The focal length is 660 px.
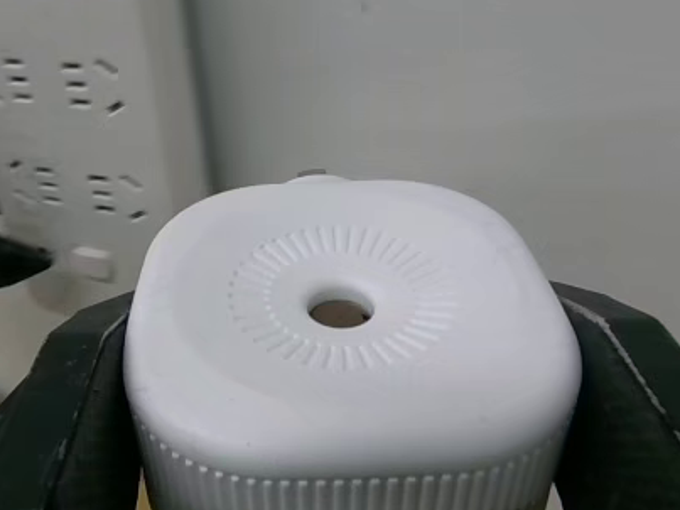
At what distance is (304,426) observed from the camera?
0.221ft

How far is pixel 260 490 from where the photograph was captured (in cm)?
6.7

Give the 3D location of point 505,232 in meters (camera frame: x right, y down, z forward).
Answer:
(0.024, -0.003, 0.100)

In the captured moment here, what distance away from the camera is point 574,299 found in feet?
0.302

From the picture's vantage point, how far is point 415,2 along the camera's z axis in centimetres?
19.1

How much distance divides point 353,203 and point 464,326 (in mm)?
32

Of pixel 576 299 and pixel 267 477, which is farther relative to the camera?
pixel 576 299

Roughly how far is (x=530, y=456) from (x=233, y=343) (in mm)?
35

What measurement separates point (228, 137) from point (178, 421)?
0.189 meters

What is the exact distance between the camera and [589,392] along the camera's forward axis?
0.268 ft

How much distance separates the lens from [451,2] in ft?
0.614

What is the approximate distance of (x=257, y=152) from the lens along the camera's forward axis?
9.64 inches

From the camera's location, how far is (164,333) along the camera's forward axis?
77 mm

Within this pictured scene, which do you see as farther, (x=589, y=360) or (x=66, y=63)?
(x=66, y=63)

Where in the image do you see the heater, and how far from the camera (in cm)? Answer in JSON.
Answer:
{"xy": [353, 390], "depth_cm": 7.2}

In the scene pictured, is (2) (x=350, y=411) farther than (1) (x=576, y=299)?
No

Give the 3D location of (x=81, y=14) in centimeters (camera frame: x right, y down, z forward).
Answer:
(-8.2, -7.6, 20.0)
